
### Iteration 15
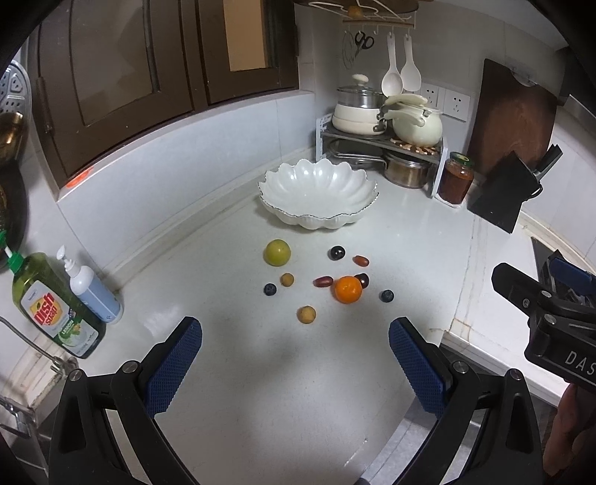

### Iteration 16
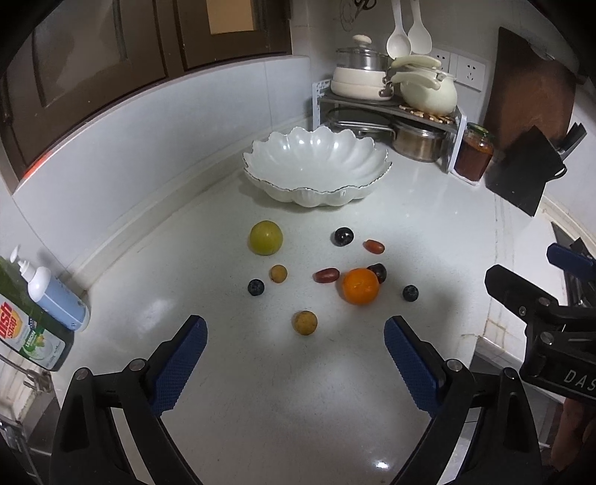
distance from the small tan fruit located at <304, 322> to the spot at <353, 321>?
Roughly 2.4 in.

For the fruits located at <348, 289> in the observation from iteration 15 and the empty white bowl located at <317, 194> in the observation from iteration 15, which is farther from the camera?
Looks like the empty white bowl.

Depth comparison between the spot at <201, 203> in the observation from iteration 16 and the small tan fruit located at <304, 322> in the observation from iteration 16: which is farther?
Probably the spot at <201, 203> in the observation from iteration 16.

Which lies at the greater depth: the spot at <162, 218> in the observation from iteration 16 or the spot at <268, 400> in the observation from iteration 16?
The spot at <162, 218> in the observation from iteration 16, it's more distant.

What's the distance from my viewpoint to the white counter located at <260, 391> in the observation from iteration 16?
8.3 in from the camera.

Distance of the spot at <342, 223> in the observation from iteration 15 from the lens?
The camera is 17.9 in from the spot at <342, 223> in the observation from iteration 15.

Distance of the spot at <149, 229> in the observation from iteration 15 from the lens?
Maybe 17.1 in.

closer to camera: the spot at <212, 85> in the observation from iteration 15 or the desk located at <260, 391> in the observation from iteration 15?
The desk located at <260, 391> in the observation from iteration 15 is nearer the lens.

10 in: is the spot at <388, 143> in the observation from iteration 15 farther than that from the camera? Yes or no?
Yes

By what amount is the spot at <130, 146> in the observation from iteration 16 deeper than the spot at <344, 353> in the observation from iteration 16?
Estimated 2.2 in.

